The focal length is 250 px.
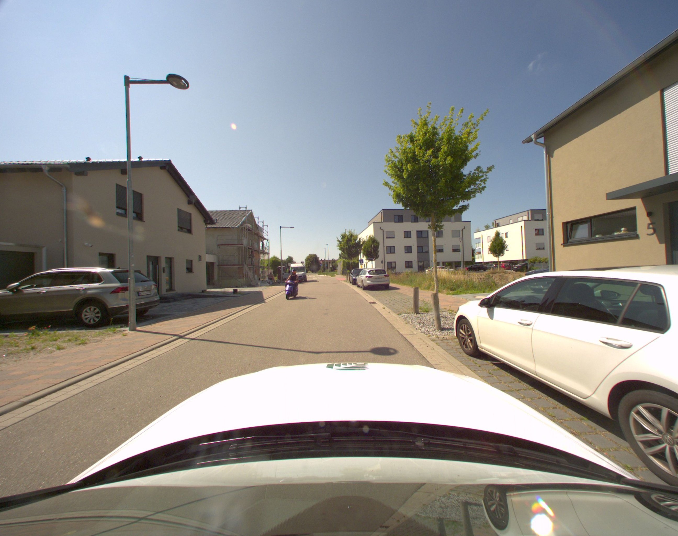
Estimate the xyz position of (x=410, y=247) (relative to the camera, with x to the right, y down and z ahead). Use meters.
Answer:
(12.62, -3.58, 48.12)

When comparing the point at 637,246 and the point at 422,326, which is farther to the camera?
the point at 637,246

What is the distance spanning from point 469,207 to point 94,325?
35.7 feet

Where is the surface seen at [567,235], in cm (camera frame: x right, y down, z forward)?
(797, -109, 905)

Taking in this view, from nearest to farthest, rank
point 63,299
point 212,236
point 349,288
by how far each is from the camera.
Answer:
point 63,299 < point 349,288 < point 212,236

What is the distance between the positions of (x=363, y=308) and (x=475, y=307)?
5.91 metres

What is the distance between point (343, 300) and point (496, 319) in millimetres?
9230

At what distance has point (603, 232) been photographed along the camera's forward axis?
9325mm

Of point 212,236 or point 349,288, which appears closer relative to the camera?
point 349,288

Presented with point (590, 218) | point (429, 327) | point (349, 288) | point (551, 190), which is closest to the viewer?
point (429, 327)

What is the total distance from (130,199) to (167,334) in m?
3.59

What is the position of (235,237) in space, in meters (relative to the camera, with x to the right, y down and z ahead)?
(-11.13, -2.92, 26.04)

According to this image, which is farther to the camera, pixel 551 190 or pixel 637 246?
pixel 551 190

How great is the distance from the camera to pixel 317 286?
22.8 m

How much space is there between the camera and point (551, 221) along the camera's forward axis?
9522 mm

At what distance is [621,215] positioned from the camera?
28.9ft

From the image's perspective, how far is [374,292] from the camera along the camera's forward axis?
15.2 m

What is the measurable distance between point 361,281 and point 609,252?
41.6 feet

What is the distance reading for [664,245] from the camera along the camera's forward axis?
6295mm

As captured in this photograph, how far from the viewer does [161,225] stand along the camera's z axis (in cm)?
1426

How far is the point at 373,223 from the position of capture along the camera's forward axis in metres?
47.3

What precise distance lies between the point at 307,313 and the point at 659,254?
9.76 meters

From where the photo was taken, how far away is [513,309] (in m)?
3.21
